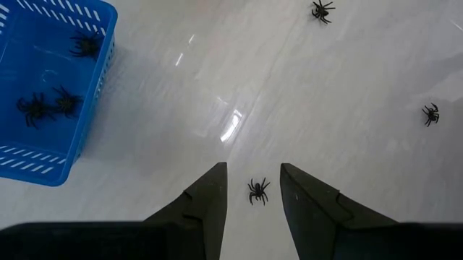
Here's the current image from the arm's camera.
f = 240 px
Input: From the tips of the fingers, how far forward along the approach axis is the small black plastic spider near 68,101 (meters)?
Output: 0.128 m more.
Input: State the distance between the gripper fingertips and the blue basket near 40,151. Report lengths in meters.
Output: About 0.226 m.
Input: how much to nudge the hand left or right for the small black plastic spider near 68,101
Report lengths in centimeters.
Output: 17.3 cm to the left, roughly.
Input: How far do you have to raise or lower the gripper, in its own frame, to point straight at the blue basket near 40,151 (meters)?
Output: The gripper should go 0.038 m down.
